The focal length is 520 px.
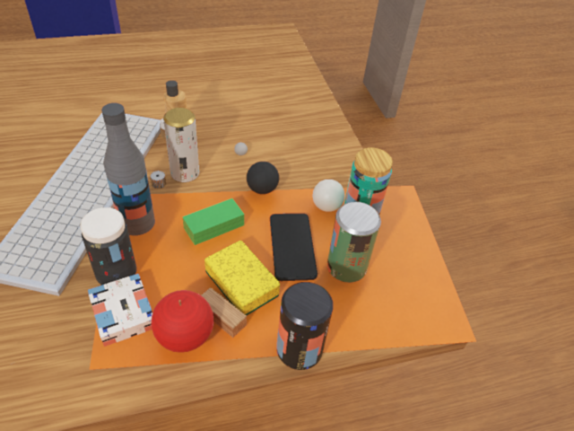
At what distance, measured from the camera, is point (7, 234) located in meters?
0.828

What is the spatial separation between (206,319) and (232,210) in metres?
0.236

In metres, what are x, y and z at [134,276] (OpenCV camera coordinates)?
(-0.227, 0.090, 0.774)

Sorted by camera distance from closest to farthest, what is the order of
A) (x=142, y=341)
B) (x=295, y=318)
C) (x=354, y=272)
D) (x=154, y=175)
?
(x=295, y=318) → (x=142, y=341) → (x=354, y=272) → (x=154, y=175)

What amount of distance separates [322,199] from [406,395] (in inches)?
31.44

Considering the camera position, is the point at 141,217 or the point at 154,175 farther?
the point at 154,175

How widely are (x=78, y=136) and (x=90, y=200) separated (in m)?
0.208

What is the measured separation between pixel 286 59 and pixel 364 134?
1009mm

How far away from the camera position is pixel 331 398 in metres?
1.412

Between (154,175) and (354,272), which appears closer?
(354,272)

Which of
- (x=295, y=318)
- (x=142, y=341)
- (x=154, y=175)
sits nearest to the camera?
(x=295, y=318)

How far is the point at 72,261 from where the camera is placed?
0.800 m

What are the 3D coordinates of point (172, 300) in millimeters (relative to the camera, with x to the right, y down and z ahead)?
(-152, 113, 691)

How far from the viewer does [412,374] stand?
147.5 centimetres

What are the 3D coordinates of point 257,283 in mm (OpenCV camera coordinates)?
(-43, 101, 771)

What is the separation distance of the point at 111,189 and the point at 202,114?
0.365 metres

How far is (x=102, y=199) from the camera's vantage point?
890 mm

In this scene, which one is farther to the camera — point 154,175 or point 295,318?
point 154,175

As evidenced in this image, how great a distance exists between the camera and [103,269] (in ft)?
2.459

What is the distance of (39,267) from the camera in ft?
2.590

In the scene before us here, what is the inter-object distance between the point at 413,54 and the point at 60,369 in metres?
2.489

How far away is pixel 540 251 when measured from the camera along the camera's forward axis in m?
1.829

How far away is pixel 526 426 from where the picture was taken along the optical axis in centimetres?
139.4
